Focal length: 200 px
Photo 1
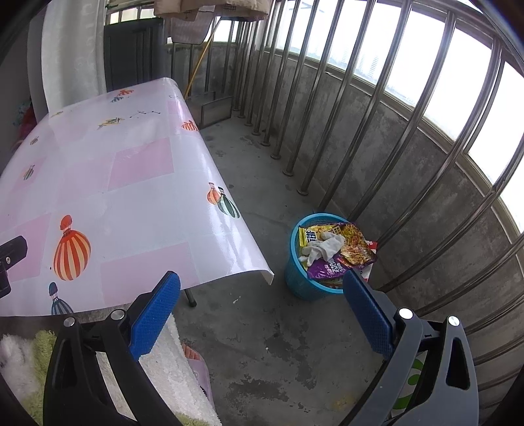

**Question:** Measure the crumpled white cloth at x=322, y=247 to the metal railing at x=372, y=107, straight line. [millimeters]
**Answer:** 470

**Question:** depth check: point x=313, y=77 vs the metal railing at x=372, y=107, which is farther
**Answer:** point x=313, y=77

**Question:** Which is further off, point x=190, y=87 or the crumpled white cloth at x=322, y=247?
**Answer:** point x=190, y=87

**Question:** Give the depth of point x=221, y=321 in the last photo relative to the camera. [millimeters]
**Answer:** 551

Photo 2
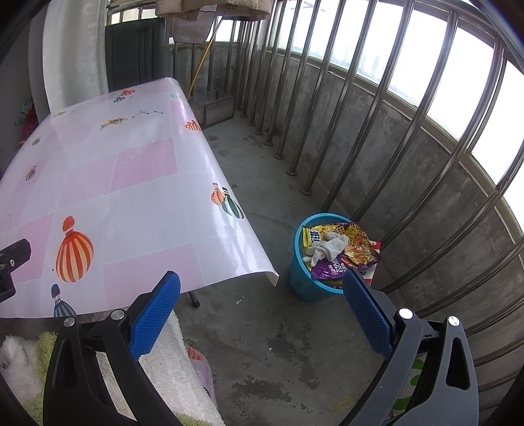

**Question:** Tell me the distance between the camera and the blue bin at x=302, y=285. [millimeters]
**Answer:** 537

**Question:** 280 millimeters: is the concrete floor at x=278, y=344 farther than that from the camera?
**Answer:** yes

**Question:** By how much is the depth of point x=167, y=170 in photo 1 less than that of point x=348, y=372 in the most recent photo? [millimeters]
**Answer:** 240

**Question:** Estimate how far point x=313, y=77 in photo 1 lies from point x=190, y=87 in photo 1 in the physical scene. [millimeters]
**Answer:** 1152

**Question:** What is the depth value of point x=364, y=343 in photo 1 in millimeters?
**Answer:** 548

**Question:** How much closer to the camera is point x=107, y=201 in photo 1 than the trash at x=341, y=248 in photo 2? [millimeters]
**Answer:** 333

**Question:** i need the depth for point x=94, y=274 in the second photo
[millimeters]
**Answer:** 134

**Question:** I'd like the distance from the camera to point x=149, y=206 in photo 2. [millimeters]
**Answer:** 193

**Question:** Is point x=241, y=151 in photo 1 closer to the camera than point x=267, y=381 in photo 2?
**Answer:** no

